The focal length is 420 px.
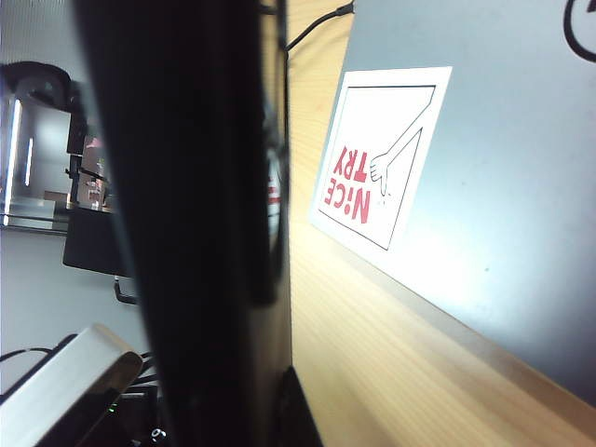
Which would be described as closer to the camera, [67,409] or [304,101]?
[67,409]

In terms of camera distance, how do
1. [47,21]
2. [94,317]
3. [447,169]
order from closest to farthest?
[447,169] < [94,317] < [47,21]

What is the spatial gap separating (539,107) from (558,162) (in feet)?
0.07

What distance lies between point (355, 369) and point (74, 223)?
3193 millimetres

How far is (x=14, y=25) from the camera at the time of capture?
3.88m

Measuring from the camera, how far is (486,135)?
0.514 feet

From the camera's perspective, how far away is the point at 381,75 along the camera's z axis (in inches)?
8.69

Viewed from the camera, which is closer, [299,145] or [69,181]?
[299,145]

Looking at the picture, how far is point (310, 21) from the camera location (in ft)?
1.20

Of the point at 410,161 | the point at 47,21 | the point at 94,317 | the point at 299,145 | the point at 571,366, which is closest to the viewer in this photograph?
the point at 571,366

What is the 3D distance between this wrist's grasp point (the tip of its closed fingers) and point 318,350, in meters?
0.20

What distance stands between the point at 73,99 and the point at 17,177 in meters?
3.85

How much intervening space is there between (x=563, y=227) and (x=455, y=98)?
0.07 meters

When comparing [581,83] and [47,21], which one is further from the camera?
[47,21]

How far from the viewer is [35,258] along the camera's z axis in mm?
3606

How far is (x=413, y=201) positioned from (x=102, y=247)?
319.3 centimetres

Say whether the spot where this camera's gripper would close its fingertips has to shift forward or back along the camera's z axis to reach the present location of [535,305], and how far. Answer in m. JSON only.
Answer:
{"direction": "forward", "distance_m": 0.037}

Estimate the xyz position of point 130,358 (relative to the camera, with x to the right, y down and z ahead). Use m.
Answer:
(-0.071, 0.056, 0.176)

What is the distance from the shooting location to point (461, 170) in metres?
0.17

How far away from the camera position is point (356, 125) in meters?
0.24

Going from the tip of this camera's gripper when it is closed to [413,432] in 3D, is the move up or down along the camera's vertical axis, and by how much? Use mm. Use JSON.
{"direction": "down", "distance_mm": 61}

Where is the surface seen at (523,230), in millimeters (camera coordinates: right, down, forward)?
(72, 3, 139)

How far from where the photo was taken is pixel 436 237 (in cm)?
17.4

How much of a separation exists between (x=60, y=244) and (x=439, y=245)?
14.415 feet

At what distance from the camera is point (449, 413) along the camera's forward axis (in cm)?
18.3

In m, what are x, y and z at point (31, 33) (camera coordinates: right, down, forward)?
(-2.548, -1.762, 3.960)

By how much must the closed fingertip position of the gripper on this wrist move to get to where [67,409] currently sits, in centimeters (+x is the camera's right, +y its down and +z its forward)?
(-7.4, 2.9, 5.4)
